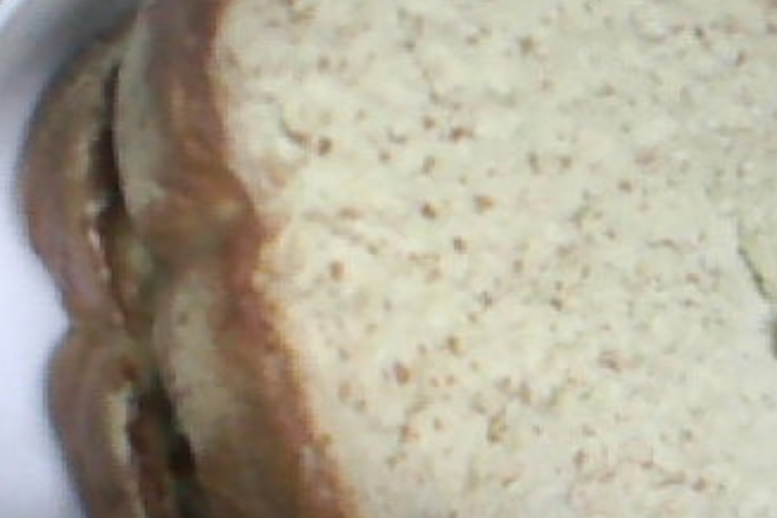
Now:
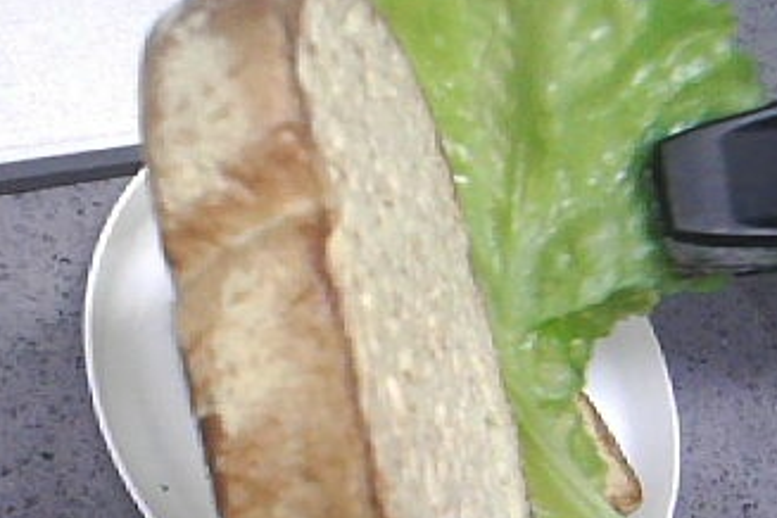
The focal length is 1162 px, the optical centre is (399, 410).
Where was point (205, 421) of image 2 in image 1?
moved
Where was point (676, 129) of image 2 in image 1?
out of view
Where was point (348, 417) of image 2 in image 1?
moved
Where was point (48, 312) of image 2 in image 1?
out of view
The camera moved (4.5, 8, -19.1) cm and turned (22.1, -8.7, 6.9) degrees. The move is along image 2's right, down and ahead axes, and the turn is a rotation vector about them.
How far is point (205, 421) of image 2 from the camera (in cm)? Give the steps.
In image 1: it moved, so can't triangulate
Estimated depth ≈ 12.0 cm
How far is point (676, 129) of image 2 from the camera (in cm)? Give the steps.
In image 1: out of view, so can't triangulate
Estimated depth ≈ 25.1 cm
